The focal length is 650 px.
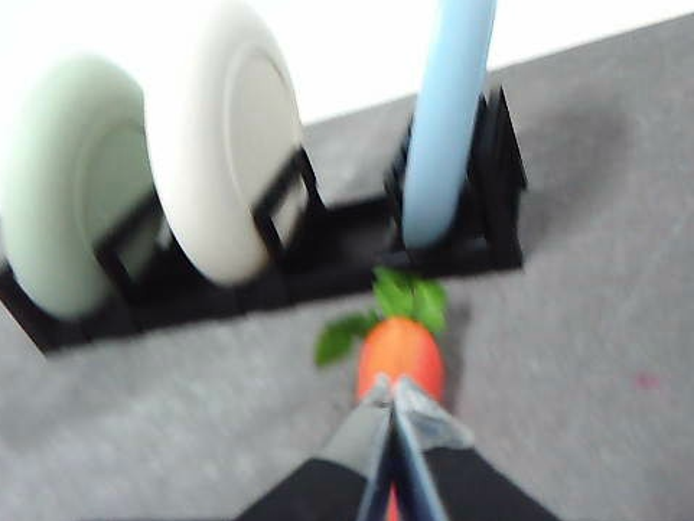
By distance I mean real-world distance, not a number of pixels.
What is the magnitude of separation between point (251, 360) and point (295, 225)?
4.71 inches

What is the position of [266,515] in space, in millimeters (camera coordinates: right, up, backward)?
(-10, -31, -80)

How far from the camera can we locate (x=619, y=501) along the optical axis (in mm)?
245

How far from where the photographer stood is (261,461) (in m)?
0.34

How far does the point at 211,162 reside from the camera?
1.278ft

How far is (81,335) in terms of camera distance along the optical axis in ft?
1.75

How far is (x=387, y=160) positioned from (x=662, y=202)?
0.949 feet

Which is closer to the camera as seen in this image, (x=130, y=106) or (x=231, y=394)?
(x=231, y=394)

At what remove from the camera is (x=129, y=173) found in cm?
51.6

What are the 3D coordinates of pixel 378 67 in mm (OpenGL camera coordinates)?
(37, 225, -760)

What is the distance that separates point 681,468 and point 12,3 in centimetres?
89.0

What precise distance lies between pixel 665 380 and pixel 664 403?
1.3 centimetres

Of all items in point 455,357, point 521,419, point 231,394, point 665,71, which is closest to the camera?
point 521,419

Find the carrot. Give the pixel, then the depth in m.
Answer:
(401, 355), 0.315 m

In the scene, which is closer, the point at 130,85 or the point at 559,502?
the point at 559,502

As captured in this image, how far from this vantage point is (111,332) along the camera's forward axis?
52.3 cm

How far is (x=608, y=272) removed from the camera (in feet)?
1.19

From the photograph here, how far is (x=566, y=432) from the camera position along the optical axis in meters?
0.28
